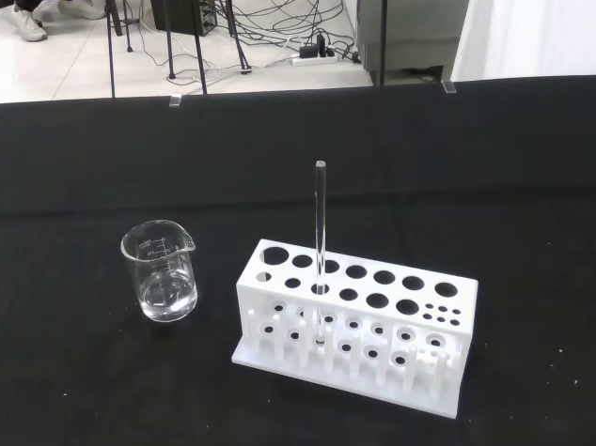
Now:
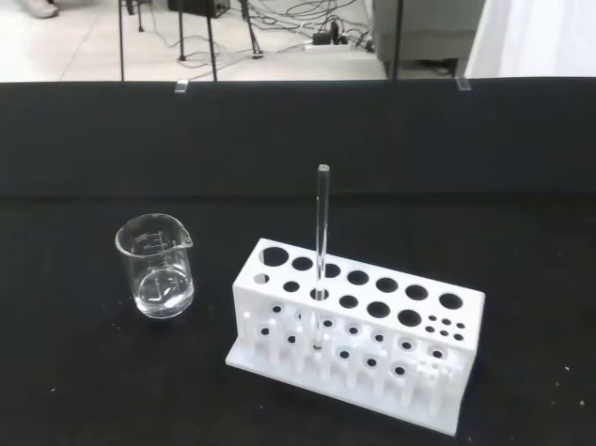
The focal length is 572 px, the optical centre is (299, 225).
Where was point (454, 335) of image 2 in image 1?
[450, 321]
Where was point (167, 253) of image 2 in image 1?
[171, 258]
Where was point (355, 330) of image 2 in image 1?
[356, 325]
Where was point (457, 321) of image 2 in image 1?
[453, 308]
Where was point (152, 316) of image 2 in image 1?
[158, 320]
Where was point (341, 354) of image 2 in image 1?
[343, 347]
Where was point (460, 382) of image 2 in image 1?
[458, 367]
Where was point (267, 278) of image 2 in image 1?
[269, 276]
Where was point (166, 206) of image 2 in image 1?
[165, 215]
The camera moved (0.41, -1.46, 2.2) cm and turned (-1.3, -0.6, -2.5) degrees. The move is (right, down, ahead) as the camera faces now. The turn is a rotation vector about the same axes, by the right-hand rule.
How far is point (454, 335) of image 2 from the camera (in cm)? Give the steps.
In image 1: (450, 321)
Lens distortion: small
Without the rotation = (450, 321) rotated by (1.3, 0.6, 2.5) degrees = (452, 315)
Shift in y = 315 − 335 = -20 px
Pixels from centre = 315 − 225 = 90 px
Depth = (focal length × move down − pixels from centre × move ahead) / shift = (572 × (-1.46) − 90 × 2.2) / (-20) = (-835.12 − 198) / (-20) = -1033.12 / (-20) = 51.7 cm
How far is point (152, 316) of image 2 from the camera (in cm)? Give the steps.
In image 1: (158, 320)
Lens distortion: small
Without the rotation = (158, 320) rotated by (1.3, 0.6, 2.5) degrees = (161, 300)
Shift in y = 300 − 316 = -16 px
Pixels from centre = 300 − 225 = 75 px
Depth = (focal length × move down − pixels from centre × move ahead) / shift = (572 × (-1.46) − 75 × 2.2) / (-16) = (-835.12 − 165) / (-16) = -1000.12 / (-16) = 62.5 cm
